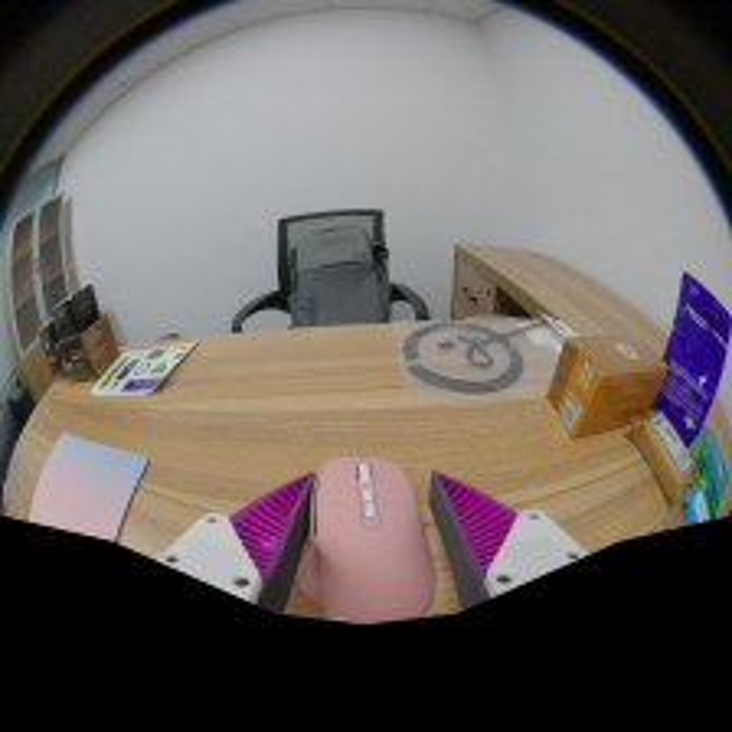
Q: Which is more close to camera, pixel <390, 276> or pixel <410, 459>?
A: Pixel <410, 459>.
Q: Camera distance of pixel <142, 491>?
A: 18.0cm.
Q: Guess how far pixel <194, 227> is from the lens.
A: 128.6cm.
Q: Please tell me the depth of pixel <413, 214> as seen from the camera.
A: 132.4cm.
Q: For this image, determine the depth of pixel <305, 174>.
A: 119.9cm.
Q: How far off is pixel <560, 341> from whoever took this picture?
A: 36.9cm.
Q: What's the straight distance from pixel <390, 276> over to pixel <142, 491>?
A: 150.0cm.
